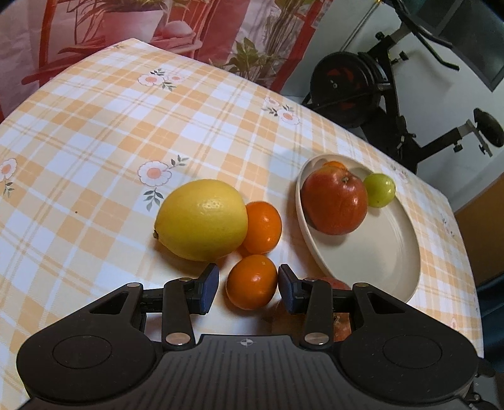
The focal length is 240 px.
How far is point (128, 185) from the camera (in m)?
0.186
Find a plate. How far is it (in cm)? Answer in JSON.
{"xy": [380, 254], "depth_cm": 24.8}
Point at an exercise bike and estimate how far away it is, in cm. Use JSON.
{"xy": [349, 84], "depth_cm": 107.9}
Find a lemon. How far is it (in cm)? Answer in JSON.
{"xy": [200, 222], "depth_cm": 13.9}
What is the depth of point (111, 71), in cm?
26.2
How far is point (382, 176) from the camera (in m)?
0.259
